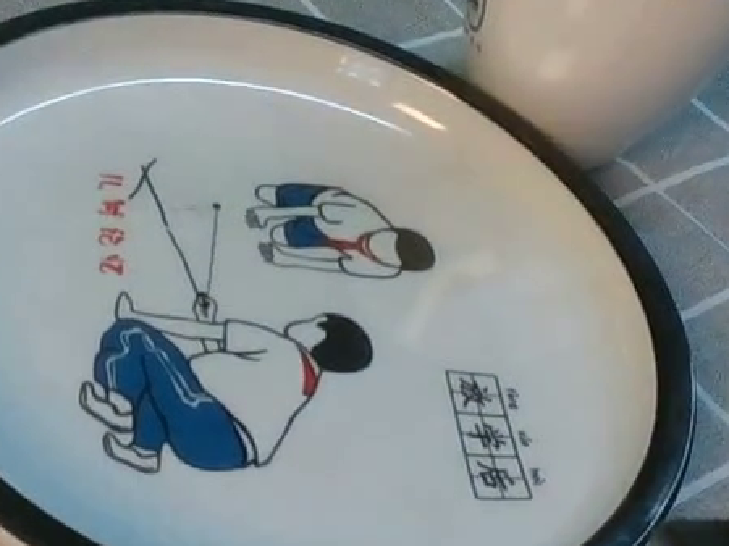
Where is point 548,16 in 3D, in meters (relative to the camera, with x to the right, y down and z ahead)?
(0.045, -0.063, 0.363)

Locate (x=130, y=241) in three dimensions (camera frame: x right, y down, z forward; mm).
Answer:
(-54, -7, 332)

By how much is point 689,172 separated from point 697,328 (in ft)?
0.216

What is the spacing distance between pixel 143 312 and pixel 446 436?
72 mm

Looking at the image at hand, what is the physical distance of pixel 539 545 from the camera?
0.987 feet

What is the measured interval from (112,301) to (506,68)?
0.126 metres

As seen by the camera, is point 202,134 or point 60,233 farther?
point 202,134

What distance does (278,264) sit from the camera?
0.343 metres

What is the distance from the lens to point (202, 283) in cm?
33.0

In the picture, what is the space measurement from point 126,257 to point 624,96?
13.6 centimetres

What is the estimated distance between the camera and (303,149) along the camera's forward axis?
37.3 centimetres

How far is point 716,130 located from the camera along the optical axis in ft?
1.479

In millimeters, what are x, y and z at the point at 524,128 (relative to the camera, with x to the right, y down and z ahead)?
(41, -37, 380)

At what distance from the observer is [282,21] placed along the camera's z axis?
1.249 feet

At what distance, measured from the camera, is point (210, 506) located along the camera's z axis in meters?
0.288

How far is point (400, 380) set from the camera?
12.93 inches

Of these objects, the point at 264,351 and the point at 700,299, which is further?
the point at 700,299

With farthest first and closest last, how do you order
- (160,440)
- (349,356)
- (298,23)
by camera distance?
(298,23), (349,356), (160,440)

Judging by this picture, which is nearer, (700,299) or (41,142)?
(41,142)

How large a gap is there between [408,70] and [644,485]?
131mm

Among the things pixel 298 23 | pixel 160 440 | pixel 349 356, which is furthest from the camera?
pixel 298 23

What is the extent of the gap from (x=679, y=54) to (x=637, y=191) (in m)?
0.058

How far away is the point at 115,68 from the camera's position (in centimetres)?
36.1
